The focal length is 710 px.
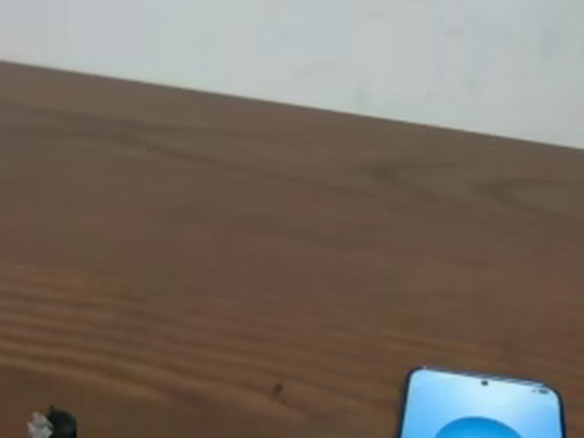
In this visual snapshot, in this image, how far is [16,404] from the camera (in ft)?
1.076

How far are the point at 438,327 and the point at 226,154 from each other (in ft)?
0.752

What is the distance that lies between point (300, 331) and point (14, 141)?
0.281 meters

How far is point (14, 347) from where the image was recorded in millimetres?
360

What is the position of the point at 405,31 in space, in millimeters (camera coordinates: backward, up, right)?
(-569, 150, 93)

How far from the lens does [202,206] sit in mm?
473

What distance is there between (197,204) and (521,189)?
0.232 m

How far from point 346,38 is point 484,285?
0.264 m

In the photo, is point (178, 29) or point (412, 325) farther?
point (178, 29)

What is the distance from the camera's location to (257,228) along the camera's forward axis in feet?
1.492

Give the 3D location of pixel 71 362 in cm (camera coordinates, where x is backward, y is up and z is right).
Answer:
(-35.1, -6.6, -9.9)

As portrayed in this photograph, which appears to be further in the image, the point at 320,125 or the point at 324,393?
the point at 320,125

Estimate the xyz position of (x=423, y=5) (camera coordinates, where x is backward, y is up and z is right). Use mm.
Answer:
(-556, 168, 104)

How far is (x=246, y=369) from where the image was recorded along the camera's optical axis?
348 millimetres

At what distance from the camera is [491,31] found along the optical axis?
553 millimetres

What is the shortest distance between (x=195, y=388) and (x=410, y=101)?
0.344 meters

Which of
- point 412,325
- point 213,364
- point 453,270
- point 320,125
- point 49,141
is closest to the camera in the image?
point 213,364

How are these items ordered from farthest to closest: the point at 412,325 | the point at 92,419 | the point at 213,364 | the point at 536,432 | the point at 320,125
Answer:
the point at 320,125 → the point at 412,325 → the point at 213,364 → the point at 92,419 → the point at 536,432

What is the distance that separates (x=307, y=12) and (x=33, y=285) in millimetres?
306

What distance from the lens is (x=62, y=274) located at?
0.409 meters

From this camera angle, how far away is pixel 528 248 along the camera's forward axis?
1.455ft

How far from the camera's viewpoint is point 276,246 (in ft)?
1.438

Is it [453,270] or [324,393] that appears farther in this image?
[453,270]
